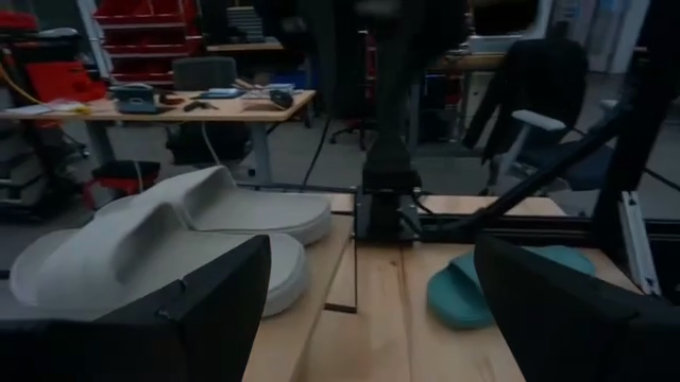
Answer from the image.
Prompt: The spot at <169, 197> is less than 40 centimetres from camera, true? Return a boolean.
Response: true

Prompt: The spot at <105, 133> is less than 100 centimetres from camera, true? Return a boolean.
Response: false

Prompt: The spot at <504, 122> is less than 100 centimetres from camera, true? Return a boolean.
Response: false

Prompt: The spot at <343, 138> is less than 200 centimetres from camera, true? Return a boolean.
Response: false

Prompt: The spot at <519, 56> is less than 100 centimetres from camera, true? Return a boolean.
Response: false

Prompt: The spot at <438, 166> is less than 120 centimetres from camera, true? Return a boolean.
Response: false

